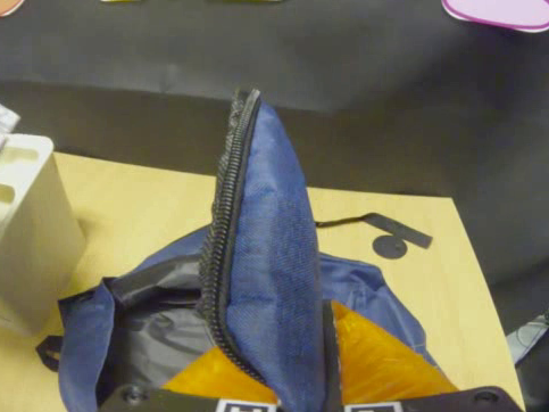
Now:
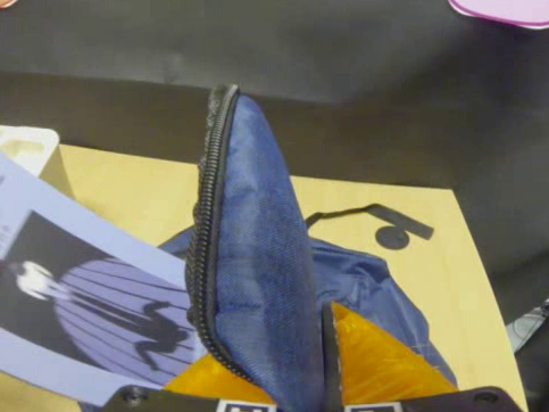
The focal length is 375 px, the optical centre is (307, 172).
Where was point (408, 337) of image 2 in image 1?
[406, 341]
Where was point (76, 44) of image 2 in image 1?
[73, 53]
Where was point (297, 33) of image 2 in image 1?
[291, 40]
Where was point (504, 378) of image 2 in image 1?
[504, 384]
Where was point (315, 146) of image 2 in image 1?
[312, 154]
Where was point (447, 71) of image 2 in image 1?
[443, 76]
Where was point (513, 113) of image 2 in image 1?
[511, 118]
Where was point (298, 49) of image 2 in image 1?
[292, 56]
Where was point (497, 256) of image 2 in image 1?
[497, 265]
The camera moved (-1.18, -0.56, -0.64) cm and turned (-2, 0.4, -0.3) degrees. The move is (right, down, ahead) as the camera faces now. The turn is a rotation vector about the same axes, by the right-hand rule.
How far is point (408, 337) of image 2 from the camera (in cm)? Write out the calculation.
Same point in image 1: (406, 341)
Lens distortion: too large to triangulate
Estimated depth ≈ 37.0 cm
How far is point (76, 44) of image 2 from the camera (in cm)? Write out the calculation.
Same point in image 1: (73, 53)
Lens distortion: too large to triangulate
Estimated depth ≈ 59.0 cm
